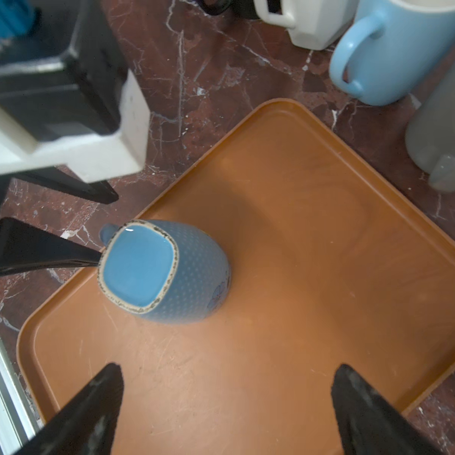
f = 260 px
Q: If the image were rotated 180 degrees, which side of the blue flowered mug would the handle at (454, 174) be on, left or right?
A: Left
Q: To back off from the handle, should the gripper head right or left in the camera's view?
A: Left
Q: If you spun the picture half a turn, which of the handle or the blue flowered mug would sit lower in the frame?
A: The handle
